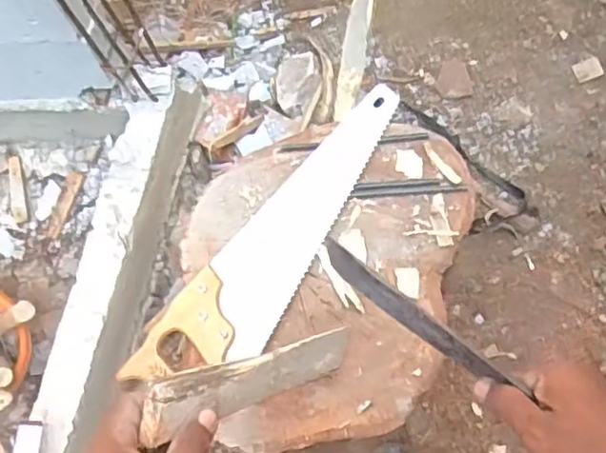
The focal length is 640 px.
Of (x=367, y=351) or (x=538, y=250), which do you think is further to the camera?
(x=538, y=250)

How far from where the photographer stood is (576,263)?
1.353 metres

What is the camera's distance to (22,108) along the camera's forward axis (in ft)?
4.104

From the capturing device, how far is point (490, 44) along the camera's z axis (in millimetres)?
1433

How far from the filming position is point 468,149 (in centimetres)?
138.7

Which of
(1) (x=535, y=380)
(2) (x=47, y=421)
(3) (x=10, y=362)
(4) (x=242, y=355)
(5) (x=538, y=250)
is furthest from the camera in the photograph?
(5) (x=538, y=250)

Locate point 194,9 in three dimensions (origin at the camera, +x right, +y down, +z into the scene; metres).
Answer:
(-0.292, -0.588, 1.718)

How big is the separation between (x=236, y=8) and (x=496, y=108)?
0.758 metres

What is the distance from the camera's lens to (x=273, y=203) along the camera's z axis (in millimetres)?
786

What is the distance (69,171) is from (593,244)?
3.735 feet

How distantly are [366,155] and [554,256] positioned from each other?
718 millimetres

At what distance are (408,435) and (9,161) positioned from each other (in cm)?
101.7

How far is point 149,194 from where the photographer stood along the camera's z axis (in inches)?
46.46

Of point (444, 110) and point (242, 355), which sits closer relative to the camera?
point (242, 355)

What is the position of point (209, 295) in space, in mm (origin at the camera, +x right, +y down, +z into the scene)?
(-111, 82, 752)

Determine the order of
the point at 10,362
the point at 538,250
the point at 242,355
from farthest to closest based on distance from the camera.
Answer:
the point at 538,250, the point at 10,362, the point at 242,355

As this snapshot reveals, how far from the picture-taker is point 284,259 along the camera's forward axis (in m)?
0.767

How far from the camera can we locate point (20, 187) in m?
1.366

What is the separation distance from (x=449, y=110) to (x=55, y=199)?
0.876 m

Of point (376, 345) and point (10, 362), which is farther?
point (10, 362)

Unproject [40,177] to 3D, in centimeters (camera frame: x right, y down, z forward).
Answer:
(-56.6, -10.6, 137.1)

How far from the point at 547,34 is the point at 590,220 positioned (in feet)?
1.416

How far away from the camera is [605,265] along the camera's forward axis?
1.366 meters
